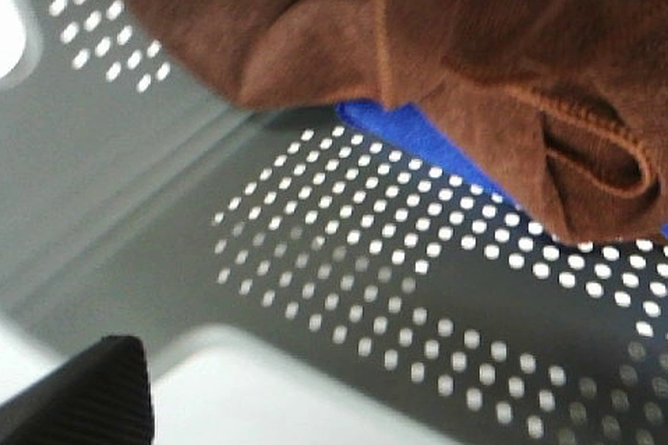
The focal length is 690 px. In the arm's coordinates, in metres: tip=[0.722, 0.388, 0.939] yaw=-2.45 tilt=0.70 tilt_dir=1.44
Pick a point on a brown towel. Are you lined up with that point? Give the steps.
Brown towel: at (532, 18)
Spot straight below the gripper: (640, 54)
Error right in the picture ≈ -0.025 m
Error up in the picture ≈ 0.014 m
Picture right, in the arm's axes = (cos(yaw), sin(yaw)) = (cos(-2.45), sin(-2.45)) = (-0.770, -0.638)
Picture up, in the arm's axes = (-sin(yaw), cos(yaw)) = (0.638, -0.770)
Move = error right · picture right + error up · picture up = -0.025 · (-0.770, -0.638) + 0.014 · (0.638, -0.770) = (0.028, 0.005) m
Target = tip + move = (0.722, 0.388) + (0.028, 0.005) = (0.750, 0.393) m
Distance to move = √(0.028² + 0.005²) = 0.028 m
Lined up (within 0.02 m)? 0.028 ≥ 0.02, so no
